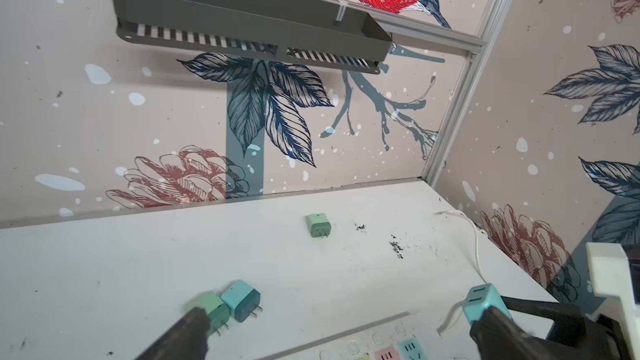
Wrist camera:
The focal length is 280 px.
Before grasping the plug near column 480, row 298, does the gripper need to go left? Answer yes or no.
No.
